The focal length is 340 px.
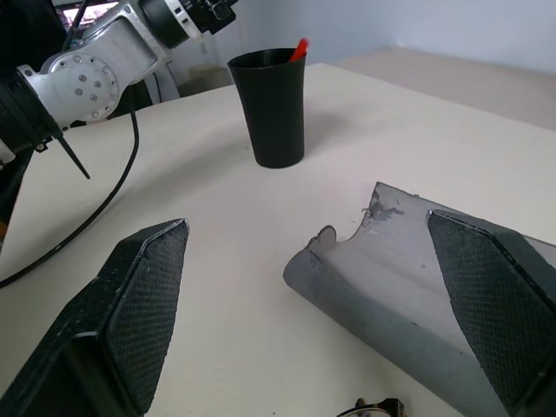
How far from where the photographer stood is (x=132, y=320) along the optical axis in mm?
64

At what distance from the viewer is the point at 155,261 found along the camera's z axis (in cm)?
7.6

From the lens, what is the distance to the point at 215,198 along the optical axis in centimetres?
35.8

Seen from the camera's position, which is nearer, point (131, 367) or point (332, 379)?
point (131, 367)

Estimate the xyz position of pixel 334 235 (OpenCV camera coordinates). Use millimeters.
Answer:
(48, 22, 272)

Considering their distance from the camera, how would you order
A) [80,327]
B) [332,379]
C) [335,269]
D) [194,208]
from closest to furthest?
1. [80,327]
2. [332,379]
3. [335,269]
4. [194,208]

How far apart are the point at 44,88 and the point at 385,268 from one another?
301 millimetres

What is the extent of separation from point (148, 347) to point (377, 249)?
0.724ft

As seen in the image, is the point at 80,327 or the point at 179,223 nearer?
the point at 80,327

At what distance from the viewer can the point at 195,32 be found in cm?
30.2

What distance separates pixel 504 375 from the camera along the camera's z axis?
6.8 centimetres

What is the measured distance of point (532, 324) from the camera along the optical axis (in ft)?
0.20

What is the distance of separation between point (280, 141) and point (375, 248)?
0.17 m

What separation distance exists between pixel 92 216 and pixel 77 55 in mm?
156

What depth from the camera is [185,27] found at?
297 mm

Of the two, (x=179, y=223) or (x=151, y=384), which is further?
(x=179, y=223)

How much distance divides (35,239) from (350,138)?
368mm

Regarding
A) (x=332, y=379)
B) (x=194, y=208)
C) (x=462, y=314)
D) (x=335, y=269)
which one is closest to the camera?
(x=462, y=314)

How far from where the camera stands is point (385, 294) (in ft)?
0.75

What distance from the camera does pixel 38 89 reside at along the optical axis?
10.64 inches

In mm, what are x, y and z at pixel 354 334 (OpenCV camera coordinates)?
(49, 77, 207)

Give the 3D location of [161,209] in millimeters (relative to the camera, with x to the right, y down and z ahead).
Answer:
(-117, 1, 353)

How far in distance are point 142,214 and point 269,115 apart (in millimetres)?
165
